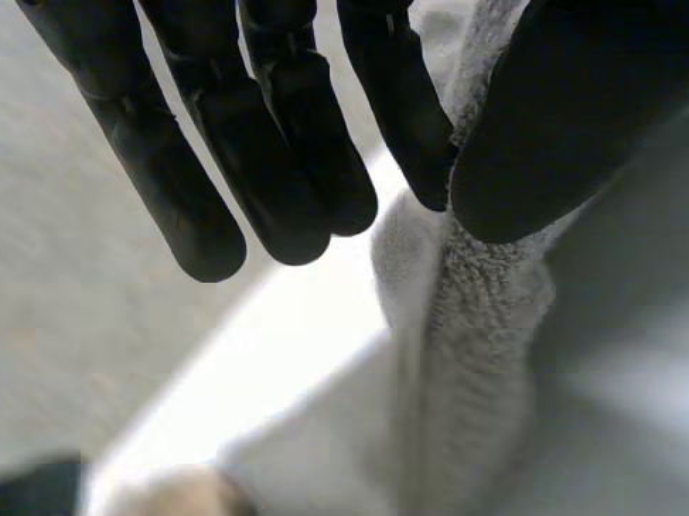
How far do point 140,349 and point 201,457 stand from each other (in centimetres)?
24.4

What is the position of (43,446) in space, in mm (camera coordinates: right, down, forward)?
(-328, 205, 603)

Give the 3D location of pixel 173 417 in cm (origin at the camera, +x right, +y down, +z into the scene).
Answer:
(-17.0, 16.0, 55.3)

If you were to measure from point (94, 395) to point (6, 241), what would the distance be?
189 millimetres

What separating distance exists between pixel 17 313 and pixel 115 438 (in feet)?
0.575

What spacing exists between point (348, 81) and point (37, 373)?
19.28 inches

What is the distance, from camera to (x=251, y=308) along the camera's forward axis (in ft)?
2.096

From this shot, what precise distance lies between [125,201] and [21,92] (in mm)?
145

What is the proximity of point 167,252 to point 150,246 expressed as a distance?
1.9 centimetres

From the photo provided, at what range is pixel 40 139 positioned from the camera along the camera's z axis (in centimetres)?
57.8

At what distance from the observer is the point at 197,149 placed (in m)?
0.635

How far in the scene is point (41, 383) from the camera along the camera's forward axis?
23.53 inches

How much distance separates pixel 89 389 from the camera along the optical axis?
615 millimetres

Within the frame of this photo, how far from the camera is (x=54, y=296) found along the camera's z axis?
1.953 feet

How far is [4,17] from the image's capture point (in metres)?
0.558

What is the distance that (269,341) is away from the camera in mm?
506

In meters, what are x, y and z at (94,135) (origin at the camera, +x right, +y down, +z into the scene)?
(-0.267, -0.131, 0.596)

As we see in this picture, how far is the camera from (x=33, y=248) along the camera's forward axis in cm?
58.4
